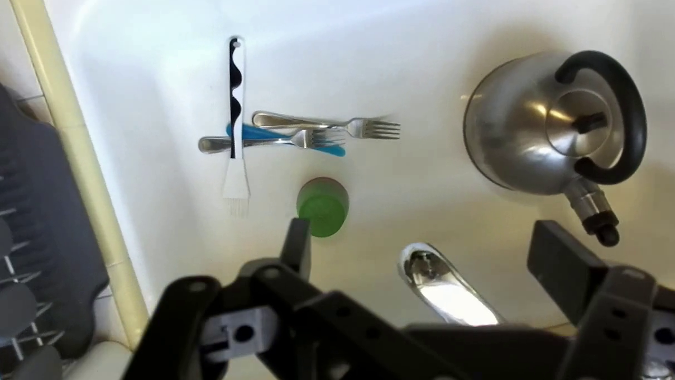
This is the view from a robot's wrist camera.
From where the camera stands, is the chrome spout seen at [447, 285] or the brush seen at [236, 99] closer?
The chrome spout is the nearer one.

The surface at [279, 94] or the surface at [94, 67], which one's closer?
The surface at [94, 67] is nearer the lens.

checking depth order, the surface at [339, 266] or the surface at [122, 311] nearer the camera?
That's the surface at [122, 311].

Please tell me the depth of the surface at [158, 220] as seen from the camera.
Roughly 51.3 cm from the viewpoint.

